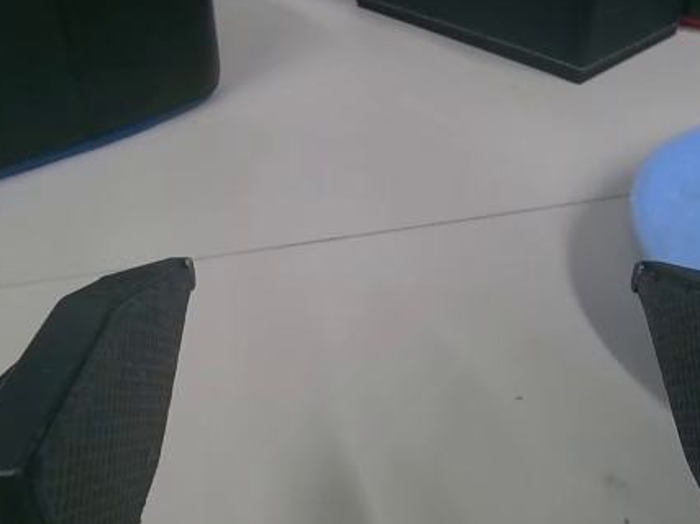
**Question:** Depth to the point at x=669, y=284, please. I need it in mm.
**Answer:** About 91 mm.

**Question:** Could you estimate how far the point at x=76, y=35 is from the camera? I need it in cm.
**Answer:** About 28.6 cm.

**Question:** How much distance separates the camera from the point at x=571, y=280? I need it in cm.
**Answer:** About 23.1 cm.

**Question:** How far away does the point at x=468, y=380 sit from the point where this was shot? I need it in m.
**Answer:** About 0.196 m.

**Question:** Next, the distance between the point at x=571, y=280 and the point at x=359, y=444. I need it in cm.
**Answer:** About 10.1 cm.

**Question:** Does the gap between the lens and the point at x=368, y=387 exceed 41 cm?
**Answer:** Nope.

